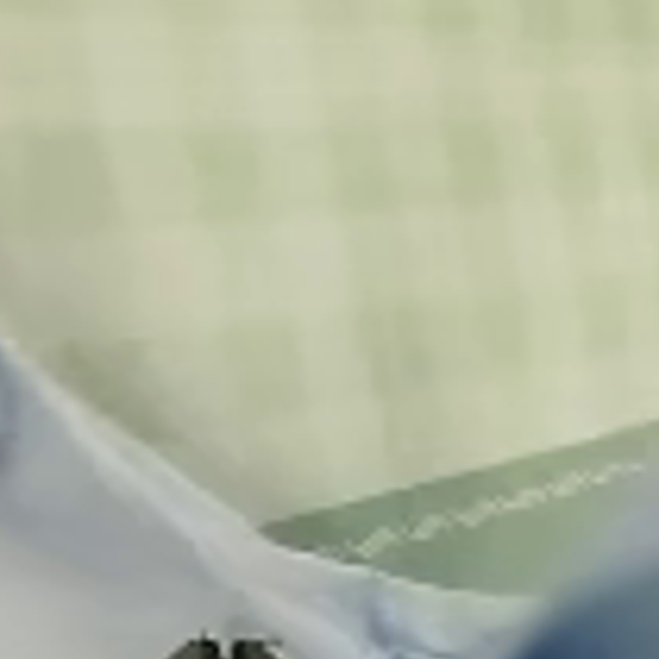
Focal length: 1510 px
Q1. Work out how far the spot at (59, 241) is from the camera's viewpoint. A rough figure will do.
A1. 51 centimetres

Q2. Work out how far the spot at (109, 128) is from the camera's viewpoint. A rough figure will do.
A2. 53 centimetres

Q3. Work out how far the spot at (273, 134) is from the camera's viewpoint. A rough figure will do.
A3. 59 centimetres

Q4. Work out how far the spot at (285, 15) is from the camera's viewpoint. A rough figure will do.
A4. 60 centimetres

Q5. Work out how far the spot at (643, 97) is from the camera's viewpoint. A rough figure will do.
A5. 78 centimetres

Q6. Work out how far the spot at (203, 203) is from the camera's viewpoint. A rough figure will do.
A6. 56 centimetres

